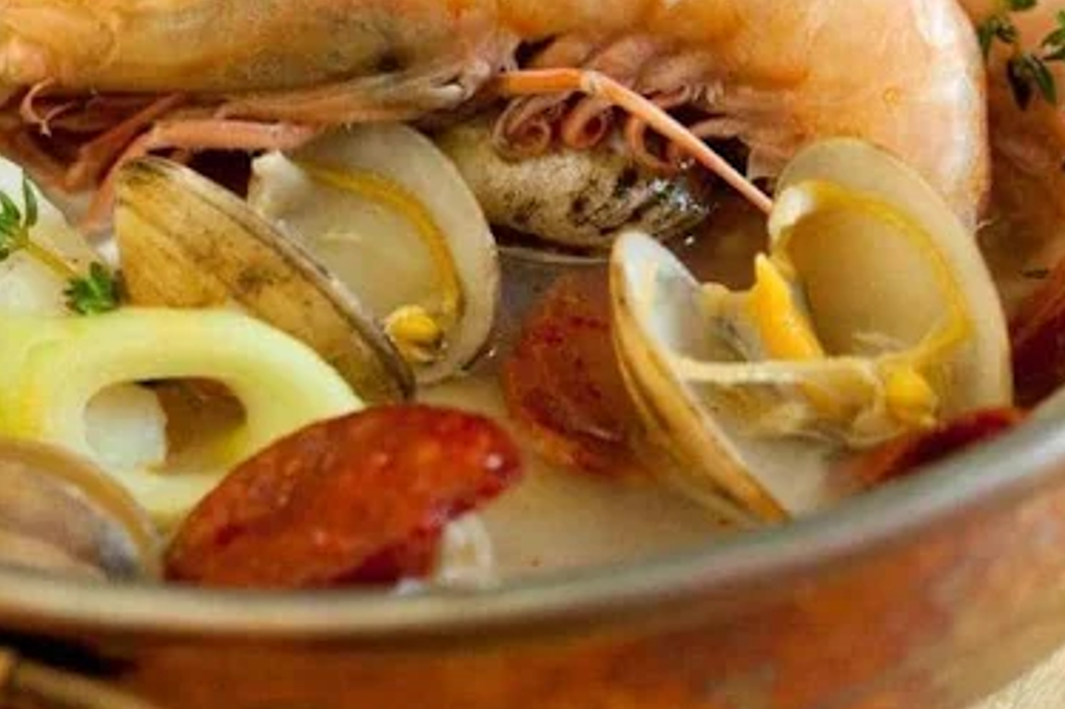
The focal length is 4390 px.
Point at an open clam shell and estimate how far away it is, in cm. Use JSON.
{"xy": [810, 337], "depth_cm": 44.1}
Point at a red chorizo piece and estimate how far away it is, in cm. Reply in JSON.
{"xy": [345, 502], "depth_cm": 40.8}
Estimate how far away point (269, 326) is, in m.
0.44
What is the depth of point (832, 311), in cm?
45.2
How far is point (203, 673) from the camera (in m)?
0.39
